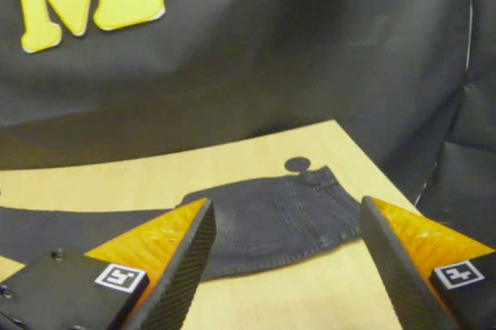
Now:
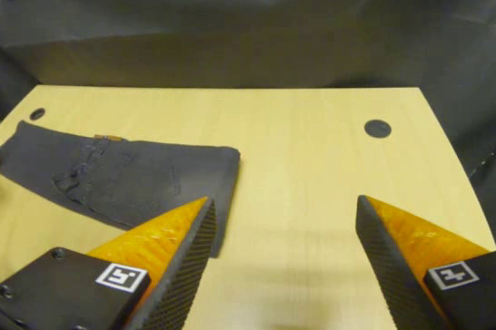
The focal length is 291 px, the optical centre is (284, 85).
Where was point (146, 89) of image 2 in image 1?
[84, 166]
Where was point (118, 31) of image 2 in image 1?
[48, 112]
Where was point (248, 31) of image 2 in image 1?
[157, 97]
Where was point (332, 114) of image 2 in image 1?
[253, 161]
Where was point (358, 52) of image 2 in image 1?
[262, 99]
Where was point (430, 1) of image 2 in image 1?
[315, 37]
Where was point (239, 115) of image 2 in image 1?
[169, 176]
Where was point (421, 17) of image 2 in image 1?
[312, 53]
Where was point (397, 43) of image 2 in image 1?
[296, 82]
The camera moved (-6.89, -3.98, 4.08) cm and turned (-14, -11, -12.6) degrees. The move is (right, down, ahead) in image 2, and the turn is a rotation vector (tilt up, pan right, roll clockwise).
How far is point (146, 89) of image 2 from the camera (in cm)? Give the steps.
In image 1: (84, 166)
Lens distortion: too large to triangulate
Estimated depth ≈ 70.2 cm
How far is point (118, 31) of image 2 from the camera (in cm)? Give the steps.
In image 1: (48, 112)
Lens distortion: too large to triangulate
Estimated depth ≈ 56.5 cm
